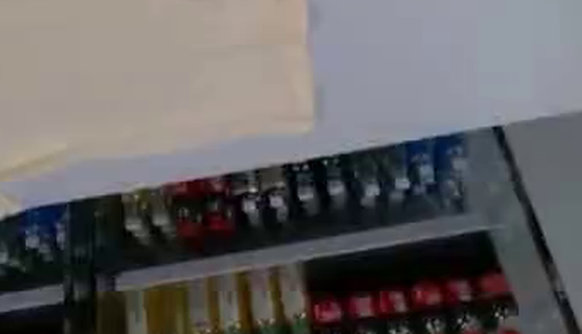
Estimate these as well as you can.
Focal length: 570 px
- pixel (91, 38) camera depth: 35.7 centimetres
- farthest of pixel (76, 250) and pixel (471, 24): Pixel (76, 250)
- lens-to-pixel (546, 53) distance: 48.4 centimetres
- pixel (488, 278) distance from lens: 128.5 centimetres
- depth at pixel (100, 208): 135.1 centimetres
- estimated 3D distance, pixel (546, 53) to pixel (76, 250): 109.4 centimetres
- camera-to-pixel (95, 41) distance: 36.1 centimetres
